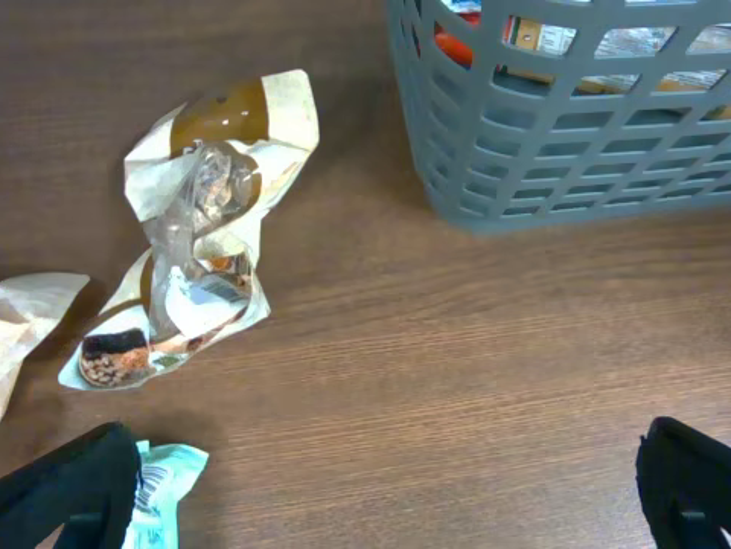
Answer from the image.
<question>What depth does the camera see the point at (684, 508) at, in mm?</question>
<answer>Somewhere near 79 millimetres.</answer>
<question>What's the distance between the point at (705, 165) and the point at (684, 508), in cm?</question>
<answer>It comes to 24.4 centimetres.</answer>
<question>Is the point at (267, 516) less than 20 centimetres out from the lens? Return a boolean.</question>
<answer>false</answer>
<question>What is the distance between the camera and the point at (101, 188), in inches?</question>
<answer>The camera is 14.3 inches from the point at (101, 188).</answer>
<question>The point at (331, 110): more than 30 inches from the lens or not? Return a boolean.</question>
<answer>false</answer>
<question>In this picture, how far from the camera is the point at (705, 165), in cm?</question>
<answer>Looks like 25.7 centimetres.</answer>
